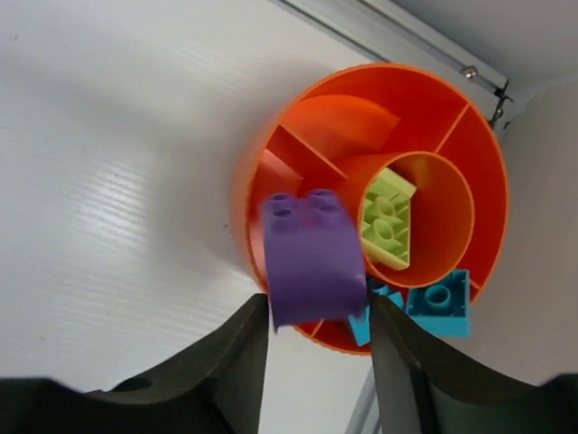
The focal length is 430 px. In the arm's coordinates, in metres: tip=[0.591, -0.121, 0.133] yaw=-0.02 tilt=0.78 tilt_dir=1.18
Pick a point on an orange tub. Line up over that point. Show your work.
Orange tub: at (372, 117)
Spot straight below the gripper: (318, 302)
Error right in the image ≈ 0.080 m
Error up in the image ≈ 0.084 m
Image right, in the arm's axes = (cos(yaw), sin(yaw)) = (cos(-0.02), sin(-0.02)) = (1.000, -0.020)
Image up, in the arm's axes = (-sin(yaw), cos(yaw)) = (0.020, 1.000)
Move = error right · image right + error up · image up = 0.080 · (1.000, -0.020) + 0.084 · (0.020, 1.000) = (0.082, 0.082) m
New position = tip + move = (0.591, -0.121) + (0.082, 0.082) = (0.673, -0.039) m
Length of the move = √(0.082² + 0.082²) = 0.116 m
Lined up to begin with (within 0.02 m)? 0.116 ≥ 0.02, so no
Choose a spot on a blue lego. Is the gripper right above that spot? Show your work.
Blue lego: at (439, 306)
Spot straight below the gripper: (318, 302)
Error right in the image ≈ 0.078 m
Error up in the image ≈ -0.020 m
Image right, in the arm's axes = (cos(yaw), sin(yaw)) = (cos(-0.02), sin(-0.02)) = (1.000, -0.020)
Image up, in the arm's axes = (-sin(yaw), cos(yaw)) = (0.020, 1.000)
Move = error right · image right + error up · image up = 0.078 · (1.000, -0.020) + (-0.020) · (0.020, 1.000) = (0.078, -0.022) m
New position = tip + move = (0.591, -0.121) + (0.078, -0.022) = (0.669, -0.143) m
Length of the move = √(0.078² + (-0.022)²) = 0.081 m
Lined up (within 0.02 m)? 0.081 ≥ 0.02, so no
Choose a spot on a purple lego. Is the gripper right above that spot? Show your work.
Purple lego: at (312, 246)
Spot straight below the gripper: (318, 302)
Error right in the image ≈ -0.004 m
Error up in the image ≈ 0.021 m
Image right, in the arm's axes = (cos(yaw), sin(yaw)) = (cos(-0.02), sin(-0.02)) = (1.000, -0.020)
Image up, in the arm's axes = (-sin(yaw), cos(yaw)) = (0.020, 1.000)
Move = error right · image right + error up · image up = -0.004 · (1.000, -0.020) + 0.021 · (0.020, 1.000) = (-0.004, 0.021) m
New position = tip + move = (0.591, -0.121) + (-0.004, 0.021) = (0.587, -0.100) m
Length of the move = √((-0.004)² + 0.021²) = 0.021 m
Lined up (within 0.02 m)? 0.021 ≥ 0.02, so no
